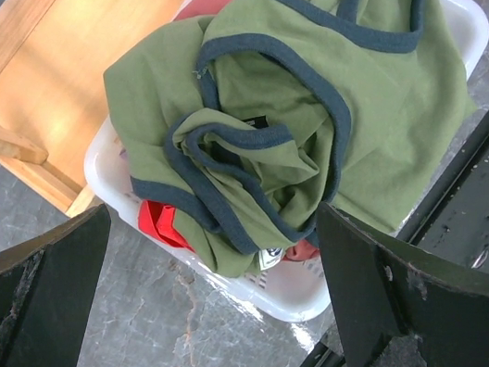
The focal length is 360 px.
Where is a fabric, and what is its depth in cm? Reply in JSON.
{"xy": [351, 72], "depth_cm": 26.2}
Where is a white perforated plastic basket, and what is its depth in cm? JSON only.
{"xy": [289, 291], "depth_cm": 33.3}
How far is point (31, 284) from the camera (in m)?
0.09
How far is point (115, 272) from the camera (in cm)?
43.9
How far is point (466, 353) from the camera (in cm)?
6.2
